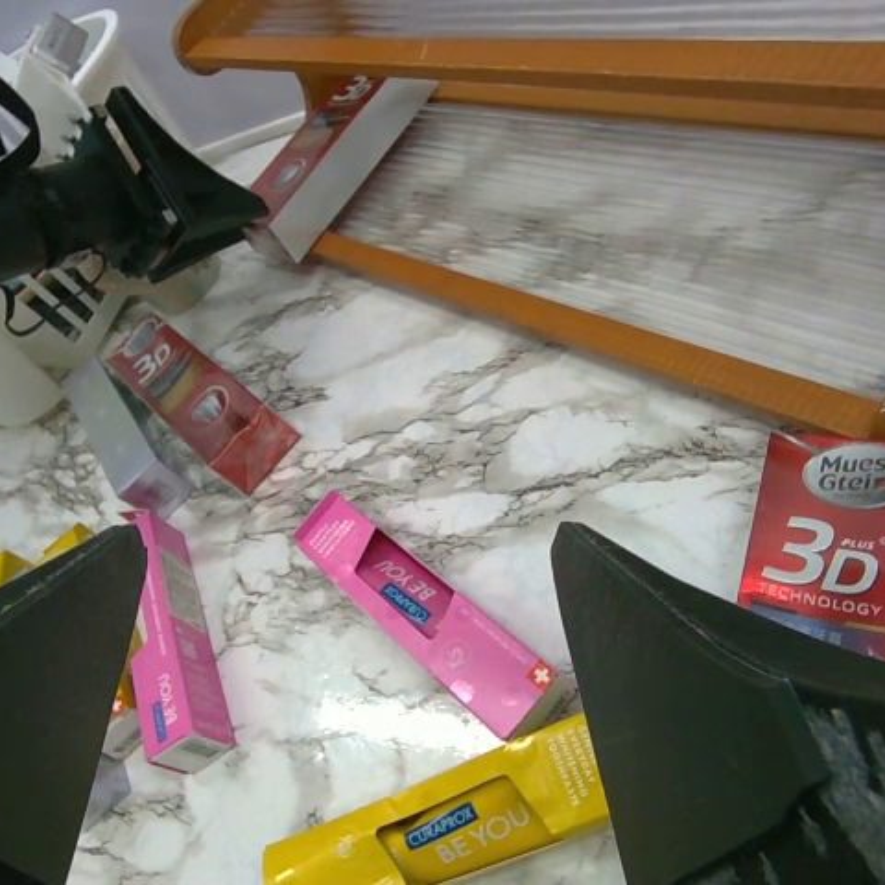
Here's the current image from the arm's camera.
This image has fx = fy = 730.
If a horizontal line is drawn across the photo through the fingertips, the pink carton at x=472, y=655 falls below it.
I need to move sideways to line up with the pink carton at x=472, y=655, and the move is 50 mm right.
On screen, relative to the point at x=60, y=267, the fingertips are lower.
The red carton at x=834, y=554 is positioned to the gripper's right.
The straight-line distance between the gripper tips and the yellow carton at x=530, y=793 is 184 mm.
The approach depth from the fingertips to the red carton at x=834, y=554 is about 59 mm.
